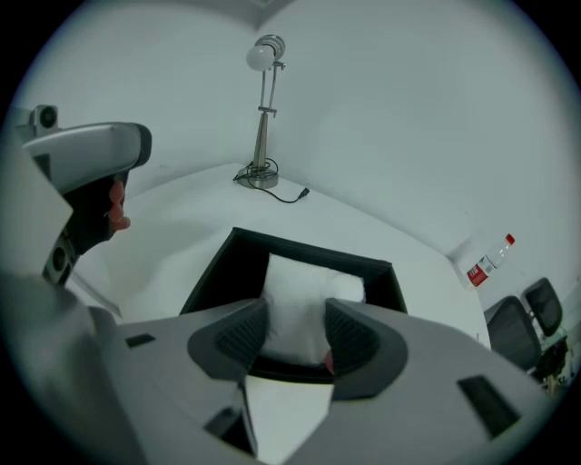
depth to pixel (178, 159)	42.0 centimeters.
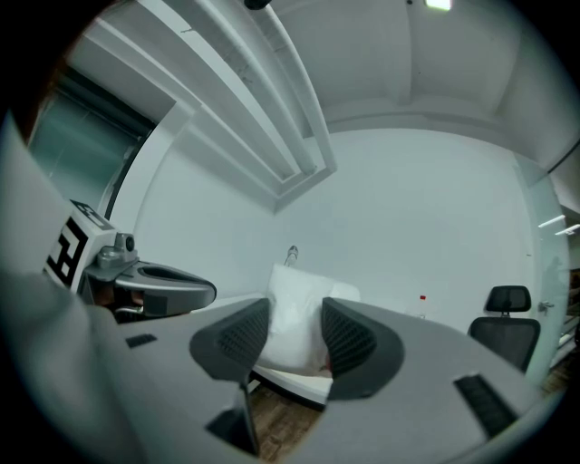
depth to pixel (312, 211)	109.7 centimeters.
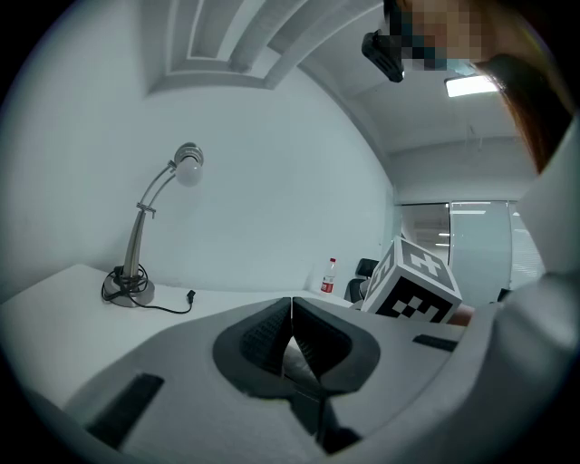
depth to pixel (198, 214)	46.6 centimeters.
